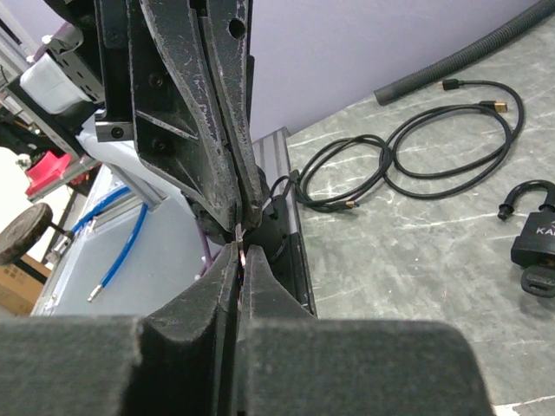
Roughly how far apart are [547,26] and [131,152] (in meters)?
0.600

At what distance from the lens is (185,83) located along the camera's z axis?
0.138 metres

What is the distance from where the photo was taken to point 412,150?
0.509 metres

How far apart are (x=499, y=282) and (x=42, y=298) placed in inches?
31.30

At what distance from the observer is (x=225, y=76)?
0.144m

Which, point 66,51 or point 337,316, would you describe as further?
point 337,316

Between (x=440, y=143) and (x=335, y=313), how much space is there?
0.261 m

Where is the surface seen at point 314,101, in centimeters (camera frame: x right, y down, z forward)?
(6.6, -19.1, 68.2)

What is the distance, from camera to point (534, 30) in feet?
1.813

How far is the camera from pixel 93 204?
956 millimetres

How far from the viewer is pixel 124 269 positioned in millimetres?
662

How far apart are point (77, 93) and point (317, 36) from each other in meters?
0.395

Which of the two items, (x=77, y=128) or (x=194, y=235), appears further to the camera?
(x=194, y=235)

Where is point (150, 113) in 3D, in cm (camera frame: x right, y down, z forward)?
(-5.8, -4.3, 16.8)

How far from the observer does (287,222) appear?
53.0cm

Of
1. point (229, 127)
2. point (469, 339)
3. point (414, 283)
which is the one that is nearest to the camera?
point (229, 127)

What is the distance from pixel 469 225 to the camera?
393 millimetres
